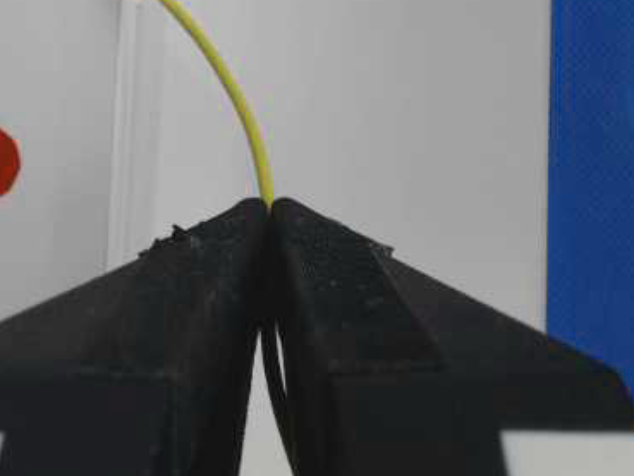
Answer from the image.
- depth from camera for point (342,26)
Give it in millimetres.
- Approximately 217 millimetres
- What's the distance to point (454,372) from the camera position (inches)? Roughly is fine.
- Approximately 3 inches
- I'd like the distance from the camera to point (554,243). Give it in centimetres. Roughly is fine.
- Approximately 22 centimetres
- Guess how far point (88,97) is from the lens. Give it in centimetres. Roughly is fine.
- Approximately 20 centimetres
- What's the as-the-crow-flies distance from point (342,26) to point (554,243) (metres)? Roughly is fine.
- Approximately 0.06 metres
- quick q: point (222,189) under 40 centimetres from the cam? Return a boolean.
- True
